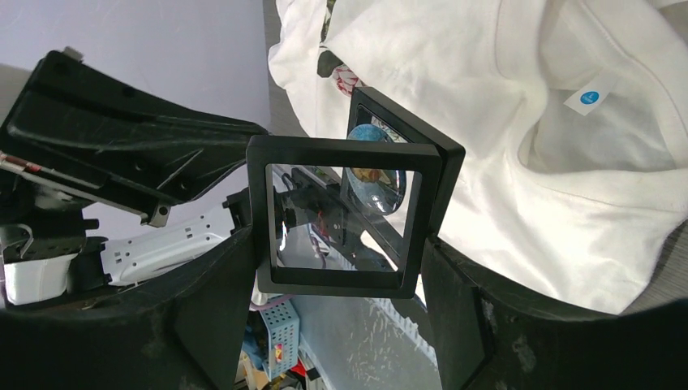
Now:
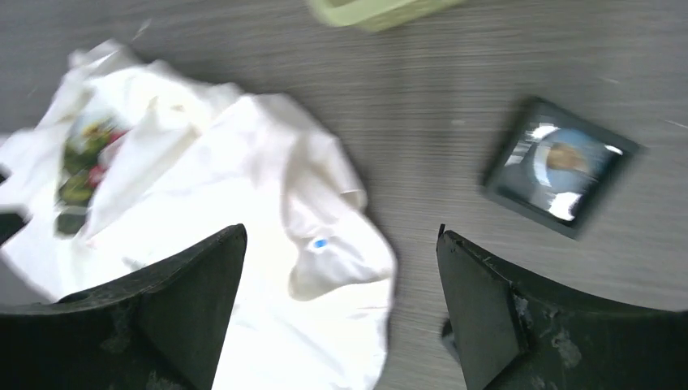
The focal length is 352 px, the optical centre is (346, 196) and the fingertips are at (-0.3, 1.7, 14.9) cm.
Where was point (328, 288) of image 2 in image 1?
[579, 168]
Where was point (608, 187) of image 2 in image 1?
out of view
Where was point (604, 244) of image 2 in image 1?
out of view
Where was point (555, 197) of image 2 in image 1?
out of view
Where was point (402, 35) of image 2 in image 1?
out of view
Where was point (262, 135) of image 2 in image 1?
out of view
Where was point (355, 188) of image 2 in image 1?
out of view
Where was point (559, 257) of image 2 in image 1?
out of view
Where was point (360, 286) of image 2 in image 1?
[636, 174]
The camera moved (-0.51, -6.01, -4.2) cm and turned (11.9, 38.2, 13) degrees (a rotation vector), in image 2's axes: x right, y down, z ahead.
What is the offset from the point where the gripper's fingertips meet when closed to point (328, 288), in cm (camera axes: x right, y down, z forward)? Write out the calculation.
In image 1: (579, 168)
Lens distortion: small
With the camera's turn undone = (579, 168) rotated by (-11.9, -38.2, -13) degrees = (316, 223)
Shift in y = 223 - 288 = -65 px
Pixels from centre = 223 - 196 = 27 px
Depth = (focal length · move down - pixels from centre · move ahead) / shift = (352 · (-6.01) - 27 · (-4.2)) / (-65) = (-2115.52 - (-113.4)) / (-65) = -2002.12 / (-65) = 30.8 cm
Right of the camera = (x - centre x) · depth / focal length = (328 - 346) · 30.8 / 352 = -1.6 cm
Down from the camera = (y - centre y) · depth / focal length = (288 - 196) · 30.8 / 352 = 8.0 cm
Offset = (right, down, depth) - fingertips = (-1.6, 8.0, 30.8) - (-0.3, 1.7, 14.9) = (-1.3, 6.3, 15.9) cm
Between the fingers? no
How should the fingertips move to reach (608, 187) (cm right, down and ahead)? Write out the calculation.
In image 1: out of view, so can't triangulate
Depth by eye ≈ 22.1 cm
Right of the camera ≈ 16.7 cm
Down from the camera ≈ -0.6 cm
Offset = (right, down, depth) - fingertips = (16.7, -0.6, 22.1) - (-0.3, 1.7, 14.9) = (17.0, -2.3, 7.2) cm
Between the fingers? no
